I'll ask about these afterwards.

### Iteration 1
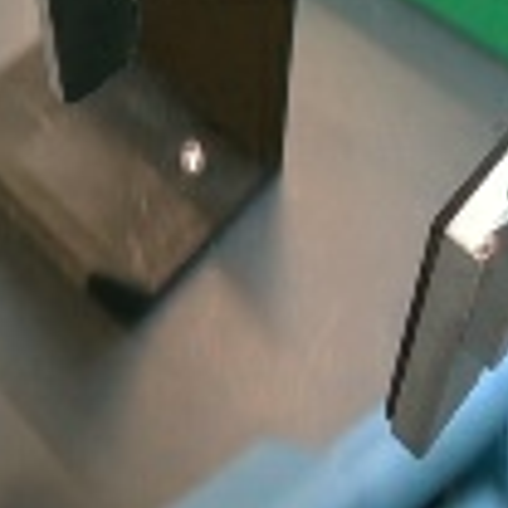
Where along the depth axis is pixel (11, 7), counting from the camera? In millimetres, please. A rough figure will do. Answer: 374
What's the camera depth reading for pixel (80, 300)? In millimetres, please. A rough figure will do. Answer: 283
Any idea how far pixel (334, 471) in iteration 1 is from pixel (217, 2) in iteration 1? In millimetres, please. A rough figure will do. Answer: 162
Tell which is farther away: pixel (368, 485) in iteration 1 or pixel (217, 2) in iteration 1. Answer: pixel (217, 2) in iteration 1

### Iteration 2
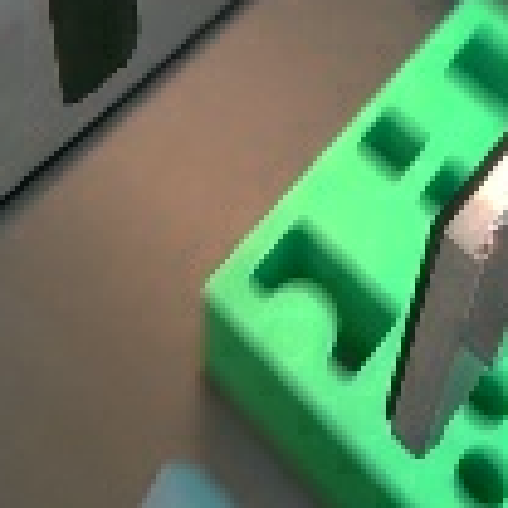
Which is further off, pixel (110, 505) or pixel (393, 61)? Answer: pixel (393, 61)
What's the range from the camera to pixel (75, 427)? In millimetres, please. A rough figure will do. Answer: 371
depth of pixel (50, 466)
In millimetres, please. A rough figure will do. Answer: 361

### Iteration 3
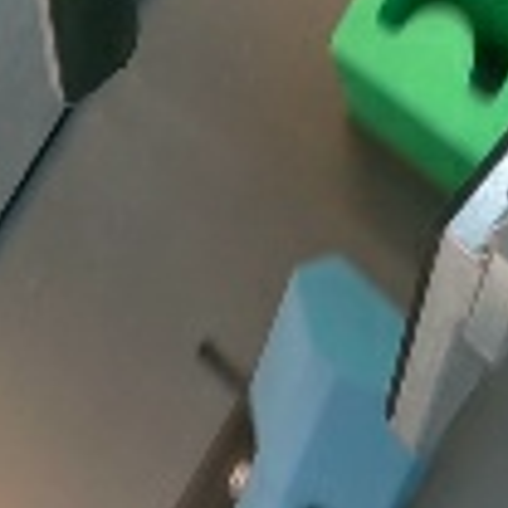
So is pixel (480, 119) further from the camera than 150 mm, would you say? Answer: Yes
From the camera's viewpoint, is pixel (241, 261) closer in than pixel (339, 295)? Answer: No
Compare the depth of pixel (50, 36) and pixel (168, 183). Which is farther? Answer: pixel (168, 183)
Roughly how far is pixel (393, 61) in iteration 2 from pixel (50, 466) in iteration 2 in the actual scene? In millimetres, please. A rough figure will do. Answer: 292
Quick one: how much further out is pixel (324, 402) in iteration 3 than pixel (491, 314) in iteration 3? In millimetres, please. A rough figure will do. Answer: 136
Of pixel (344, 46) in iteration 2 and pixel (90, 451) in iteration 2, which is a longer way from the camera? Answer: pixel (344, 46) in iteration 2
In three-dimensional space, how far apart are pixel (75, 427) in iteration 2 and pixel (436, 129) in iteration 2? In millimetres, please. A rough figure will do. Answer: 220
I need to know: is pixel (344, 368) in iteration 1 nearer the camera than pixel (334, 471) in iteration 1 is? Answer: No
